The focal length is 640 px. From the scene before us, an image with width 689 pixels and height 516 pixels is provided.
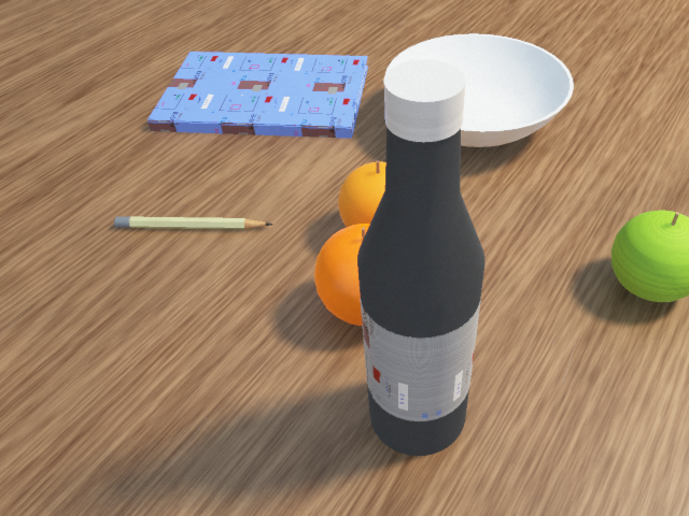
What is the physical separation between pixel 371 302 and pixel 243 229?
0.253m

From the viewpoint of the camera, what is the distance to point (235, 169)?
58.4 cm

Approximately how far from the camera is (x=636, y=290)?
0.425 meters

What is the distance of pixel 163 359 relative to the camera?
0.440 m

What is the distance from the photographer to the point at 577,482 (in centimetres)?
35.6

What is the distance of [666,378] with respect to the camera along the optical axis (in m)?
0.398

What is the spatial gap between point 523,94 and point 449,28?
0.590 ft

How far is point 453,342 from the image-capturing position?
0.990 feet

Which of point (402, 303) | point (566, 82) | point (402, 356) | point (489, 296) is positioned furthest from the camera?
point (566, 82)

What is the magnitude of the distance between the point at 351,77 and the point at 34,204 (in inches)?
12.61

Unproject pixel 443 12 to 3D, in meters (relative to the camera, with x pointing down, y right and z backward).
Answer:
(-0.304, 0.122, -0.782)

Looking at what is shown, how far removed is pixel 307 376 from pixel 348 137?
0.268 m

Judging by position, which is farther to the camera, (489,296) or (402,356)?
(489,296)

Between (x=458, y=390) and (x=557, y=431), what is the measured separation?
0.086 meters

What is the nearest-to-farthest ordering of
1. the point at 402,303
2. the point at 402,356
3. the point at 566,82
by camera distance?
the point at 402,303, the point at 402,356, the point at 566,82

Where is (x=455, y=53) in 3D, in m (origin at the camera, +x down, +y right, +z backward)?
(-0.209, 0.114, -0.644)

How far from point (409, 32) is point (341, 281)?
1.476 ft

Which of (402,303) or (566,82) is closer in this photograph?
(402,303)

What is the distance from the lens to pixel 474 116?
0.612 metres

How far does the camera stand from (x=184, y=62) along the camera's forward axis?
702 millimetres

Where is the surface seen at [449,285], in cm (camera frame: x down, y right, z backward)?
(1.2, 4.6, -27.5)

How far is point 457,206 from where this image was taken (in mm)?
264
